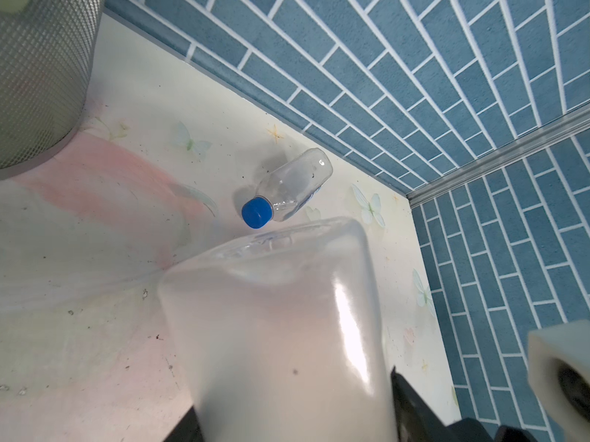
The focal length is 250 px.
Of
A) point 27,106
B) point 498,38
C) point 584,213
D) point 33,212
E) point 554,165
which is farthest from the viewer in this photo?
point 554,165

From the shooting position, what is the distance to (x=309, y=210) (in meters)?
0.41

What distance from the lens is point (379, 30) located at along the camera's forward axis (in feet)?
1.17

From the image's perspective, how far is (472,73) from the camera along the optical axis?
0.42 metres

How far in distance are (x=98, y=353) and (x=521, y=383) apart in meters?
0.73

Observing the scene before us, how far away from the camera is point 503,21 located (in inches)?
14.00

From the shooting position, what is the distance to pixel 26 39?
0.425 ft

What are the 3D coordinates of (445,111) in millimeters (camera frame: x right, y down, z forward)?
(293, -196, 485)

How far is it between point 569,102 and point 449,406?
618mm

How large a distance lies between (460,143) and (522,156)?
0.15 m

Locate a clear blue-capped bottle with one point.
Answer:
(288, 187)

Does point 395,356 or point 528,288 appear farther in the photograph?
point 528,288

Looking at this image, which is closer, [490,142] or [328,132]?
[328,132]

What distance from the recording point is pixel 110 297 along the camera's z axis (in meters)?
0.21

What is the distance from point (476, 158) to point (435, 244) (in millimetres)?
229

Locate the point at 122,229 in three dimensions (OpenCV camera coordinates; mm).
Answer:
(-154, 8, 231)

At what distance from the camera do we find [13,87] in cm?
14.4

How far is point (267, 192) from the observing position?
0.995 ft
